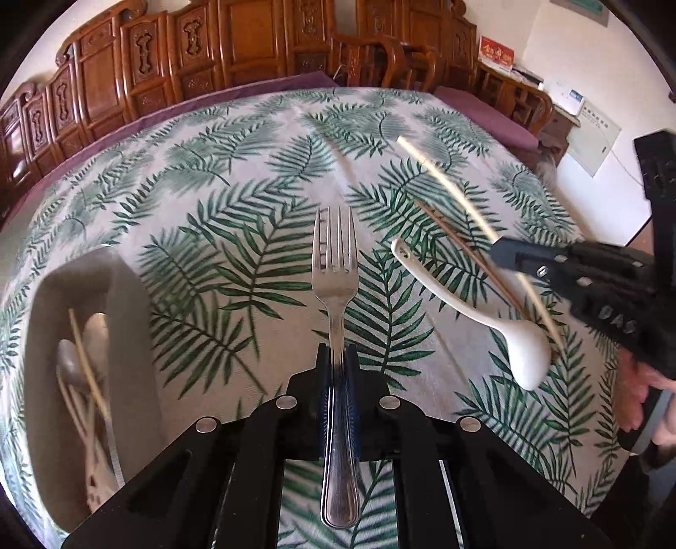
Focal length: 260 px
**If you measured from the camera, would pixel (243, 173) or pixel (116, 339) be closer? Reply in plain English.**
Of the two, pixel (243, 173) and pixel (116, 339), the one nearest the camera is pixel (116, 339).

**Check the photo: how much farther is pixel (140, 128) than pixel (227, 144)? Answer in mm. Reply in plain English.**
Along the depth axis, pixel (140, 128) lies beyond pixel (227, 144) by 307 mm.

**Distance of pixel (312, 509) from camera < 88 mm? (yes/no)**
no

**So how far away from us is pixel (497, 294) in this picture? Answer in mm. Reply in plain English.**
Pixel (497, 294) appears at a camera distance of 195 mm.

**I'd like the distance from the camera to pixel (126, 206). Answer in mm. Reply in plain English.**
The camera sees pixel (126, 206) at a depth of 224 mm.

